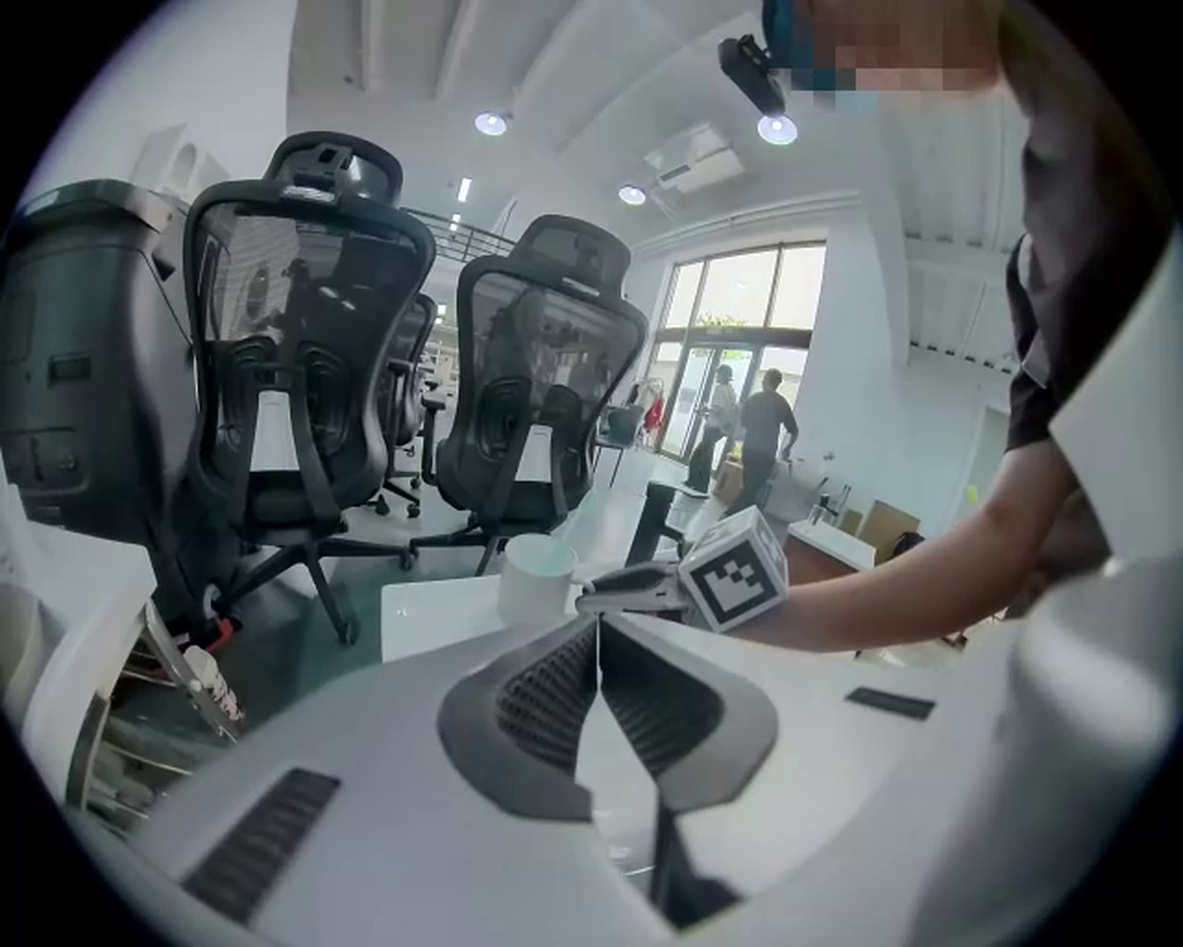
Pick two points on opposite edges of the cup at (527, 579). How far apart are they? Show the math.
Actual size ≈ 7.4 cm
Edge pixels: (502, 576), (570, 585)
Size in the image = √((570 - 502)² + (585 - 576)²) = 69 px
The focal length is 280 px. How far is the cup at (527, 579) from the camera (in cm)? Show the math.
Distance from the camera = focal length × actual size / size in the image = 280 × 7.4 / 69 = 30.0 cm
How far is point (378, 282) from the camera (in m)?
0.404
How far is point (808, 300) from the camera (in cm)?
317.3
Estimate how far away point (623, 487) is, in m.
2.741
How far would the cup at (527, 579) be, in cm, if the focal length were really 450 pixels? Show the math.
Distance from the camera = focal length × actual size / size in the image = 450 × 7.4 / 69 = 48.3 cm
